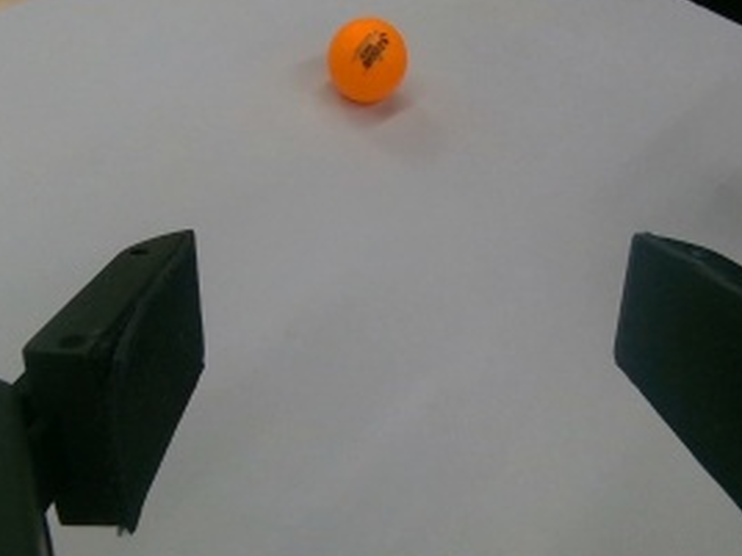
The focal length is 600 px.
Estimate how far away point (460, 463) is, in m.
0.204
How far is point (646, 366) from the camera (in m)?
0.095
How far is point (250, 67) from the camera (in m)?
0.317
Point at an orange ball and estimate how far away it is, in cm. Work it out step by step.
Pixel: (366, 48)
Opposite edges: (338, 89), (397, 30)
Span in the image = sqrt((397 - 338)^2 + (89 - 30)^2) = 83 px
Actual span: about 3.9 cm
Depth = focal length * actual span / span in the image = 600 * 3.9 / 83 = 28.2 cm
